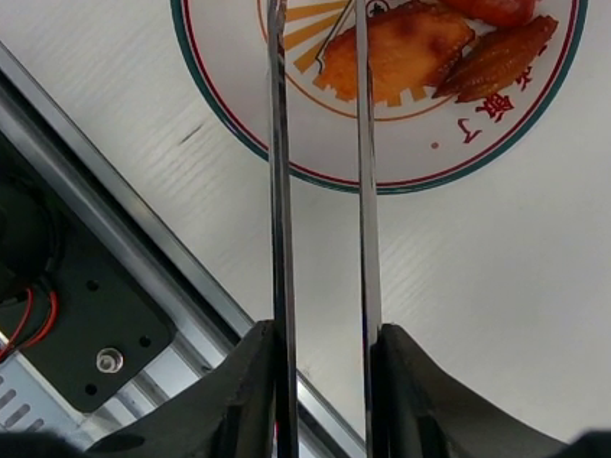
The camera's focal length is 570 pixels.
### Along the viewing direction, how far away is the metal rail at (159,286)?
12.1in, roughly.

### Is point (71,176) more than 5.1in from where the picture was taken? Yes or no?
yes

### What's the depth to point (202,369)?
12.1in or so.

